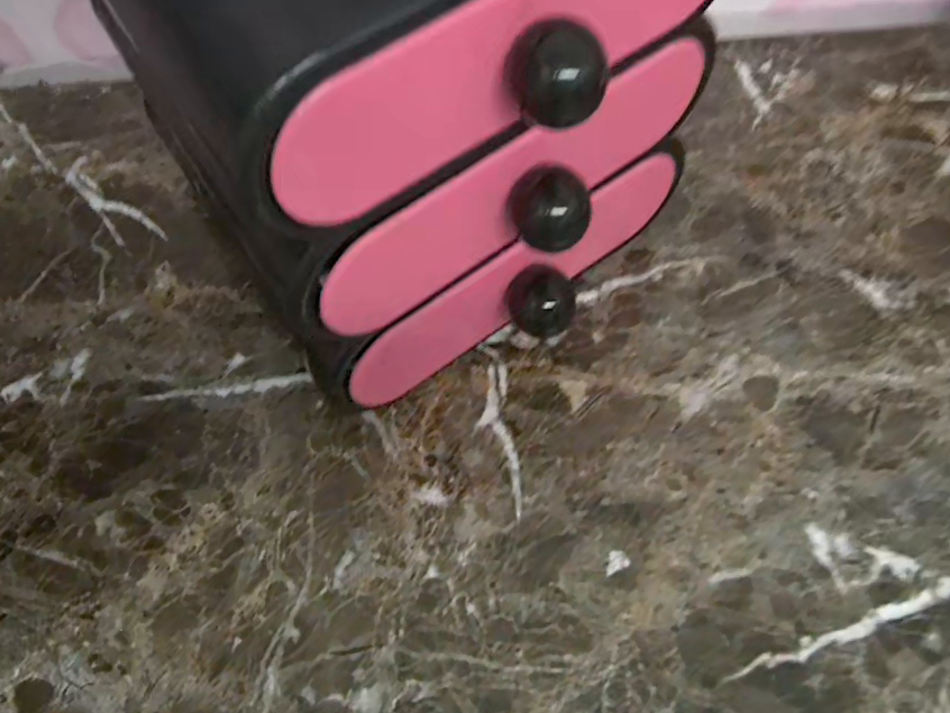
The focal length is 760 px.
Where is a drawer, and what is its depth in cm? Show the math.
Position in the image: (448, 227)
Edges: (320, 316), (708, 59)
Apparent span = √((708 − 320)² + (316 − 59)²) = 465 px
Actual span ≈ 18.0 cm
Distance = focal length × actual span ÷ apparent span = 760 × 18.0 ÷ 465 = 29.4 cm
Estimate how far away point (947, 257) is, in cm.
37.5
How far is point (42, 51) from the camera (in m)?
0.488
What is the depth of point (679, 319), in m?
0.365
